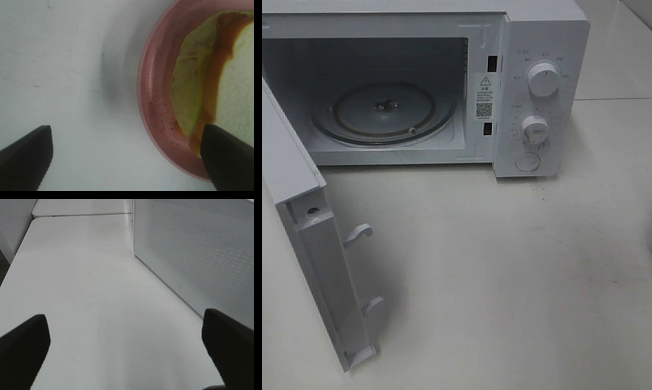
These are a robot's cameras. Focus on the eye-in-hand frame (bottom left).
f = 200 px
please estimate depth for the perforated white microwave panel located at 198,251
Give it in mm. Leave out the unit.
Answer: 341
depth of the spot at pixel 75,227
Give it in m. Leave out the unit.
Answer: 0.664
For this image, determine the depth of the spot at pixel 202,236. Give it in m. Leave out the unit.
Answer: 0.320
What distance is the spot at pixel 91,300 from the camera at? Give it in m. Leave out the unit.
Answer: 0.457
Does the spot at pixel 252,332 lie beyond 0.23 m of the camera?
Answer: No
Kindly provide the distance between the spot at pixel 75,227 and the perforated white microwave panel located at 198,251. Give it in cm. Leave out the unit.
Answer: 46.0
